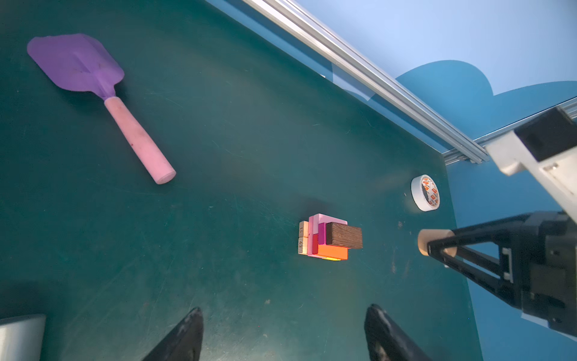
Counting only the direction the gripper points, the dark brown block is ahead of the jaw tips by 6.7 in.
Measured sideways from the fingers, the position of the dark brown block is 3.4 in to the right.
